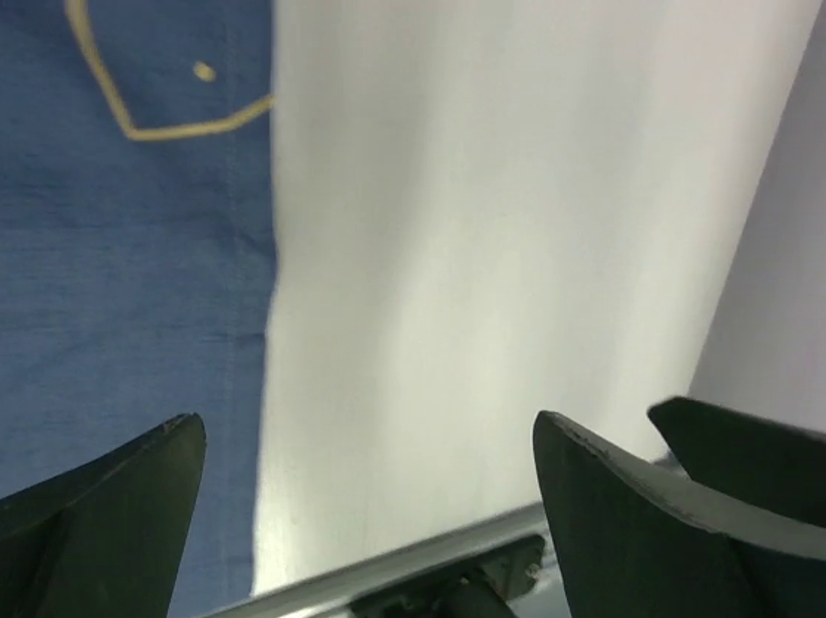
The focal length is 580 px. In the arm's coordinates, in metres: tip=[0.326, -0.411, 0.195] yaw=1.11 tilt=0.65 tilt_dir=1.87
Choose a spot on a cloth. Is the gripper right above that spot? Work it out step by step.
Cloth: at (81, 256)
Where the gripper would land: (206, 268)
Error right in the image ≈ -0.055 m
Error up in the image ≈ 0.013 m
Image right, in the arm's axes = (cos(yaw), sin(yaw)) = (cos(1.11), sin(1.11)) = (0.445, 0.896)
Image up, in the arm's axes = (-sin(yaw), cos(yaw)) = (-0.896, 0.445)
Move = error right × image right + error up × image up = -0.055 × (0.445, 0.896) + 0.013 × (-0.896, 0.445) = (-0.036, -0.043) m
Target = tip + move = (0.326, -0.411) + (-0.036, -0.043) = (0.290, -0.454) m
Length of the move = √((-0.036)² + (-0.043)²) = 0.056 m
Lined up (within 0.02 m)? 0.056 ≥ 0.02, so no
